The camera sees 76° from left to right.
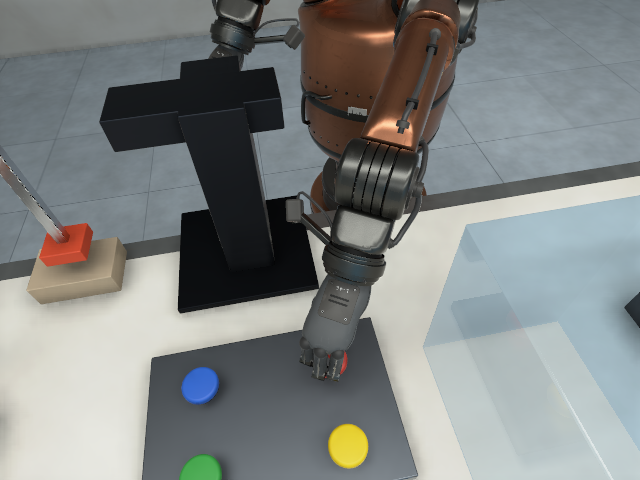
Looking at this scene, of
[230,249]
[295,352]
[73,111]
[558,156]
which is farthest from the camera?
[73,111]

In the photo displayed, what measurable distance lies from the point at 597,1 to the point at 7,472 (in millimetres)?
4648

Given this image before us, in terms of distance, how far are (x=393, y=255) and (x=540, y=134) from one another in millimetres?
2129

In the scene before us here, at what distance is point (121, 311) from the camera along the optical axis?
0.615 m

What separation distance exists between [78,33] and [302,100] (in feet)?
10.043

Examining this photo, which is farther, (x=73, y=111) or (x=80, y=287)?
(x=73, y=111)

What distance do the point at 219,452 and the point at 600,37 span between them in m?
3.835

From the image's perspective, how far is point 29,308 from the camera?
624mm

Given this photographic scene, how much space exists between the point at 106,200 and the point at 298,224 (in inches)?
70.29

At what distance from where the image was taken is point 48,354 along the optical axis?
57.4 centimetres

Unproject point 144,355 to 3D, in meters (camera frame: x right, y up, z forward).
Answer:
(-0.242, -0.159, 0.568)

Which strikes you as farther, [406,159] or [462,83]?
[462,83]

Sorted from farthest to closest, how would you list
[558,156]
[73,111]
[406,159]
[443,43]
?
[73,111] → [558,156] → [443,43] → [406,159]

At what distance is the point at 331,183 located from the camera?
4.201 ft

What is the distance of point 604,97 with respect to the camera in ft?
8.424

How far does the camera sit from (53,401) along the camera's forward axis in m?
0.532

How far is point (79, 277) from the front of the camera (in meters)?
0.608

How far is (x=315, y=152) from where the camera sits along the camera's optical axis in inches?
91.18

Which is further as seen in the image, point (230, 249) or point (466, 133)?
point (466, 133)

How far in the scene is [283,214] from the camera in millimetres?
715

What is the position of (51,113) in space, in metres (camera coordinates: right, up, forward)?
(-1.734, 0.817, 2.664)

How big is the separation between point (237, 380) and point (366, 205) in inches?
11.42

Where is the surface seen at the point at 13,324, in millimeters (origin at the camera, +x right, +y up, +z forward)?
(-451, -124, 607)
